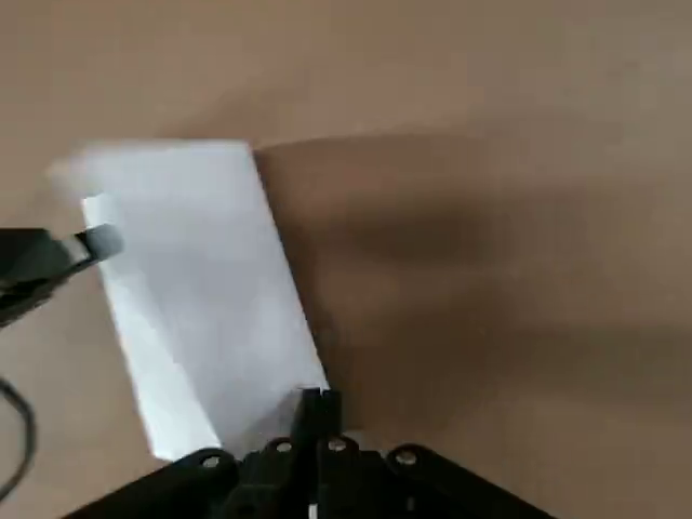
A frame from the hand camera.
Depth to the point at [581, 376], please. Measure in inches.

It's about 6.7in away.

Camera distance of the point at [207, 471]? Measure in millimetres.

Around 98mm.

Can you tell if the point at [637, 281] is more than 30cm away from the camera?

no

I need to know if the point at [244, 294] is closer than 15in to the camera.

yes

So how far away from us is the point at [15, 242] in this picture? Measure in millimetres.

The point at [15, 242] sits about 148mm away.

